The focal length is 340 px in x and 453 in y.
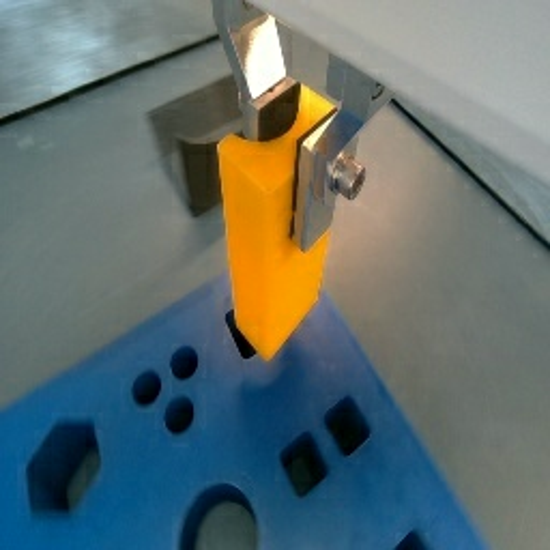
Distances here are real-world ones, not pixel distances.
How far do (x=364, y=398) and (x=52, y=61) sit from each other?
0.472 metres

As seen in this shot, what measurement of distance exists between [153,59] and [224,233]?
0.265 meters

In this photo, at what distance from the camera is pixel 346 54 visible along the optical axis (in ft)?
0.244

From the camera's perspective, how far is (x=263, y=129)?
123 mm

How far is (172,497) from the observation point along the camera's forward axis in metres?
0.189

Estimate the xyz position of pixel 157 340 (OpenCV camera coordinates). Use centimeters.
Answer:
(-7.6, 3.3, 23.2)

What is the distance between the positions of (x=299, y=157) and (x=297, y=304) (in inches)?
2.92

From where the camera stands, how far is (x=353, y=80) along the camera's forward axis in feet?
0.319

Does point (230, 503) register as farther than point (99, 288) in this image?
No

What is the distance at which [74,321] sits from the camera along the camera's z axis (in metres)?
0.292

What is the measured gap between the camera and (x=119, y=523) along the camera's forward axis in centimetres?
18.2

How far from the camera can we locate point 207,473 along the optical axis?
19.5 centimetres

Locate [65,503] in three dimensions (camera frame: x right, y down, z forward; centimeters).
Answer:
(-13.5, 11.3, 22.2)

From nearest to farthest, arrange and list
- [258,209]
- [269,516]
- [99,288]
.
[258,209], [269,516], [99,288]

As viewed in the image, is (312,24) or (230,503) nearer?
(312,24)

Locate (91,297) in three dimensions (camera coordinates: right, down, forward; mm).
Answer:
(-160, 14, 303)

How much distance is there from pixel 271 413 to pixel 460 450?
0.151 meters

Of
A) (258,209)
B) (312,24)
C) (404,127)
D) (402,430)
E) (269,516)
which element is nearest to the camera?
(312,24)

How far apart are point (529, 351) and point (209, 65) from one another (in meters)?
0.454

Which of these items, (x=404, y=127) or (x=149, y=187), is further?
(x=404, y=127)

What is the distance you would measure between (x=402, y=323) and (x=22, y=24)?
0.499 meters

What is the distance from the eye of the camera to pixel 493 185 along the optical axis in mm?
368

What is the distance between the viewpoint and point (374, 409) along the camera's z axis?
8.38 inches
